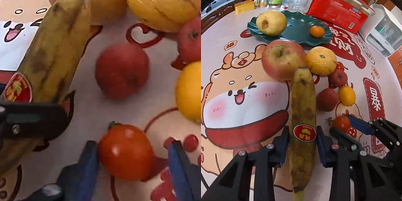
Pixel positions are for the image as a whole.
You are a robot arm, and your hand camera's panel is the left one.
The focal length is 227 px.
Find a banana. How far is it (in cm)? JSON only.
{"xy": [58, 51], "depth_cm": 12.1}
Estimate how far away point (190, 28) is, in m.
0.141
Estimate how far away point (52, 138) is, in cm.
13.7
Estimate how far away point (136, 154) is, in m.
0.110
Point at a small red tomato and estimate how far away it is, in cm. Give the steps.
Position in the image: (126, 152)
Edge pixels: (98, 147), (153, 158)
Apparent size = √((153 − 98)² + (158 − 147)²) = 56 px
True size ≈ 2.9 cm
Distance = focal length × true size / apparent size = 227 × 2.9 / 56 = 11.8 cm
